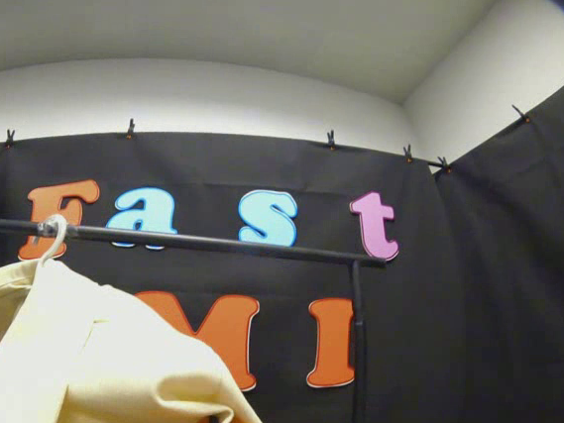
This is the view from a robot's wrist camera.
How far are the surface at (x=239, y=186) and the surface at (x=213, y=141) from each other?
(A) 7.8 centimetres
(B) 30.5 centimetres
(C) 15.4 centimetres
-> B
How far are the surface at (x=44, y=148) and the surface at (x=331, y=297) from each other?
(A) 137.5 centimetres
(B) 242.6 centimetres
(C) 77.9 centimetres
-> A
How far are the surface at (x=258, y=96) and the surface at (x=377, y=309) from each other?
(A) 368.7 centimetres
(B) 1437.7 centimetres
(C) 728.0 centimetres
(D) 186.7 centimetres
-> D
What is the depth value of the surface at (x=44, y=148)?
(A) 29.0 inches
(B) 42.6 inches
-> B
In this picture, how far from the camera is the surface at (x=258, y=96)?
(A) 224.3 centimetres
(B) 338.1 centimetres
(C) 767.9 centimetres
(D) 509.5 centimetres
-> A
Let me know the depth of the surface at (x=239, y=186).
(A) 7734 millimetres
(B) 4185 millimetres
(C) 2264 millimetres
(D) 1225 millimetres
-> D
